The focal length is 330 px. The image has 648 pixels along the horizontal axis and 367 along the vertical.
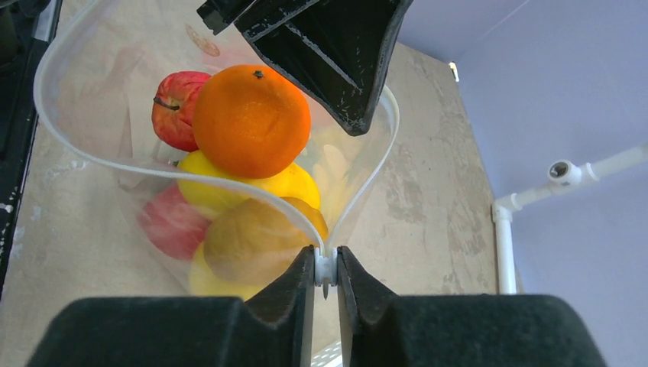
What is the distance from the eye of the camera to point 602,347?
51.8 cm

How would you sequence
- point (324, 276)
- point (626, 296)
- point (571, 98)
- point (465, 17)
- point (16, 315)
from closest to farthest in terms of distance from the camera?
point (324, 276)
point (16, 315)
point (626, 296)
point (571, 98)
point (465, 17)

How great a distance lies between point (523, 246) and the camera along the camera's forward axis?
63.6cm

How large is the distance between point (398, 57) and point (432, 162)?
0.23 m

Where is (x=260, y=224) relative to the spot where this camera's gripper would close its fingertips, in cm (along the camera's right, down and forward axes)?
(-3.7, -0.6, 3.8)

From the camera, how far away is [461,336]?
1.25 inches

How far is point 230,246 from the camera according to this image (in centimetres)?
19.4

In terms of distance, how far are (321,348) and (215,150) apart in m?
0.26

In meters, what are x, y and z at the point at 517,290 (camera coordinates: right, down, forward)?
(0.338, 0.185, 0.593)

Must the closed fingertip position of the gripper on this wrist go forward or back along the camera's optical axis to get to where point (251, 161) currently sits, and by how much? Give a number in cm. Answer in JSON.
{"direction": "forward", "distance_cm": 4.1}

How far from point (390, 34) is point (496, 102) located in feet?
2.24

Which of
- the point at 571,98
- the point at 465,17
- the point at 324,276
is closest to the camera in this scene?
the point at 324,276

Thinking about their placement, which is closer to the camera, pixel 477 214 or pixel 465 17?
pixel 477 214

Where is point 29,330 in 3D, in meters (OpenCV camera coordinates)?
(-0.222, 0.105, 0.243)

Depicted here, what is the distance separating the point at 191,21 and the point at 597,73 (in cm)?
65.3

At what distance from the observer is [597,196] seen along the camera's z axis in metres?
0.54

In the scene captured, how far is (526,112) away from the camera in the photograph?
25.96 inches

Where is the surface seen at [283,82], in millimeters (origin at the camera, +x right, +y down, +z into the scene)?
(-27, -60, 189)

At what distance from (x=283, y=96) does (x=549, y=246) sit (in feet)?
2.00

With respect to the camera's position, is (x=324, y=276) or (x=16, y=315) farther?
(x=16, y=315)

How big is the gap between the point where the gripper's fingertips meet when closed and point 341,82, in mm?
77

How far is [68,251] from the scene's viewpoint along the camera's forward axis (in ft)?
0.89

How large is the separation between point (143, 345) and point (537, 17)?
84.0 cm

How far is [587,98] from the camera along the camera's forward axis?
57.2 cm

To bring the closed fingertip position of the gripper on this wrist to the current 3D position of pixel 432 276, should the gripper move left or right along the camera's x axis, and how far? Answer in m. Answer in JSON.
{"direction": "right", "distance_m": 0.154}

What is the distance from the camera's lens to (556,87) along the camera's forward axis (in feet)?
2.02
